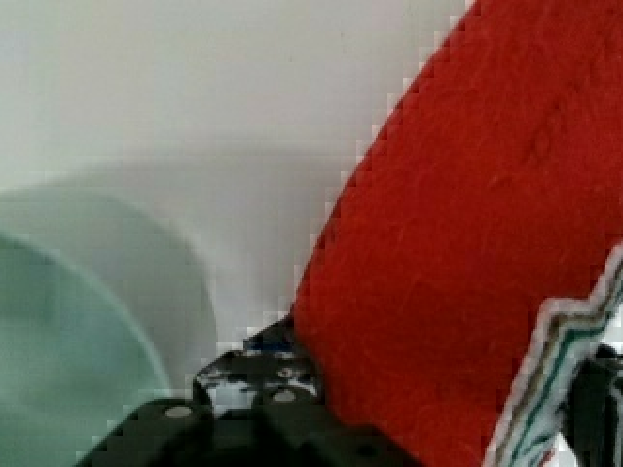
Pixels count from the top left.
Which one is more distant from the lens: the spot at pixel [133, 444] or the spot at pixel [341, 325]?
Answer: The spot at pixel [341, 325].
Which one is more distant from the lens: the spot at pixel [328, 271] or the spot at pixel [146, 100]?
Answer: The spot at pixel [146, 100].
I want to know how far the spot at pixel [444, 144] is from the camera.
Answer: 0.129 metres.
